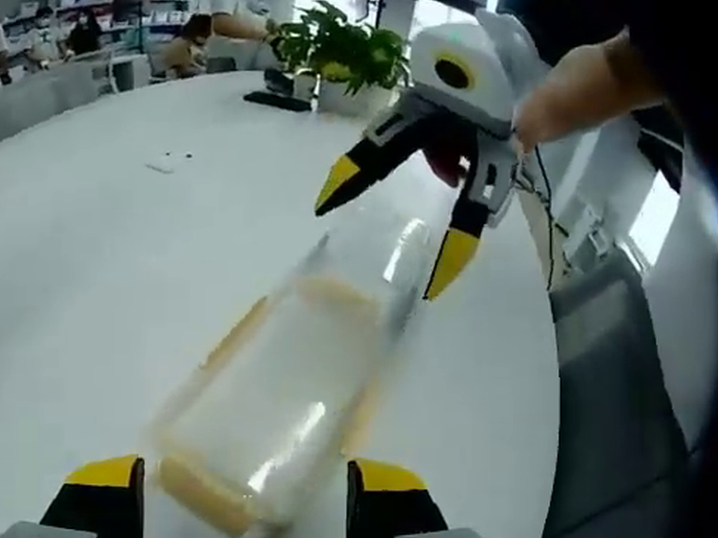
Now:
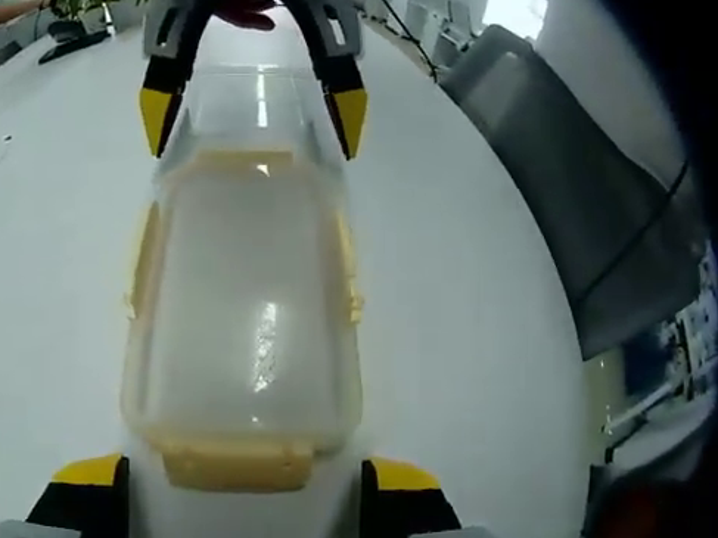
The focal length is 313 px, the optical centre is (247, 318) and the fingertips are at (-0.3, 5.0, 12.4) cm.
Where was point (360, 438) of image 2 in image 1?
[303, 528]
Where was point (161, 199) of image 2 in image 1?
[271, 297]
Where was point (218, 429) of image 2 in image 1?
[211, 467]
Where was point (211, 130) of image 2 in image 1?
[344, 259]
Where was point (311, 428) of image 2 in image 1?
[271, 500]
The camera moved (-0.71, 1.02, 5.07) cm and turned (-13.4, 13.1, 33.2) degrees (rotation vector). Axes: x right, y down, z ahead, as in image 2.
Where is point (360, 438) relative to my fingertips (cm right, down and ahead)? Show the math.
In image 1: (303, 528)
Lens distortion: too large to triangulate
Depth ≈ 13.5 cm
Right of the camera ≈ 5.4 cm
Down from the camera ≈ 5.7 cm
From the fingertips = (right, down, depth) - fingertips = (5.4, 5.7, 13.5) - (-0.3, 5.0, 12.4) = (5.7, 0.7, 1.1) cm
Between the fingers? no
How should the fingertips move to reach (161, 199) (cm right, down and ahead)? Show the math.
In image 1: (271, 297)
Lens distortion: too large to triangulate
Depth ≈ 19.2 cm
Right of the camera ≈ -5.7 cm
Down from the camera ≈ -7.9 cm
From the fingertips = (right, down, depth) - fingertips = (-5.7, -7.9, 19.2) - (-0.3, 5.0, 12.4) = (-5.4, -12.9, 6.8) cm
Between the fingers? no
